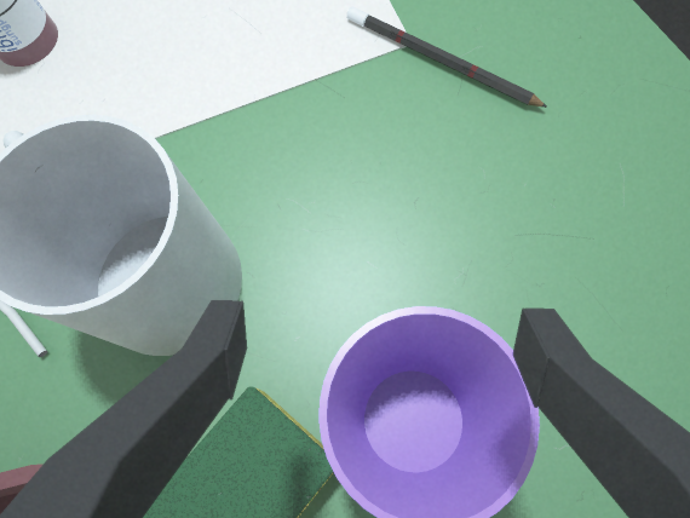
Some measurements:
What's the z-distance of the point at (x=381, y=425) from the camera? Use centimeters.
Depth: 28.2 cm.
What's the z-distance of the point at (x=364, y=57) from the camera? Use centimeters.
Depth: 35.9 cm.
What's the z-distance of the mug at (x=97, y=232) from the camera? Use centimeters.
Depth: 30.3 cm.
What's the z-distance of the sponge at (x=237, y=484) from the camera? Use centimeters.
Depth: 25.4 cm.
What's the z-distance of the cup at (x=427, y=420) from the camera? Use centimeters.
Depth: 28.1 cm.
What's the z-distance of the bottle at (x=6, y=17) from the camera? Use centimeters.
Depth: 33.7 cm.
